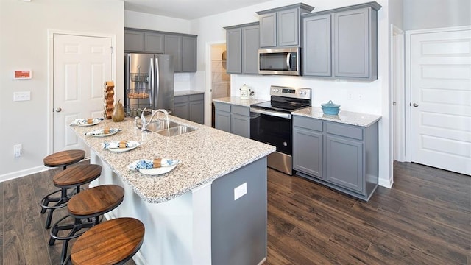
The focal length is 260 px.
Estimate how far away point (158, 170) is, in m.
1.510
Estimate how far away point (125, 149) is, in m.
1.917
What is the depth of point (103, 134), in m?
2.328
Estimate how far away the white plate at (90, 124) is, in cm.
275.1
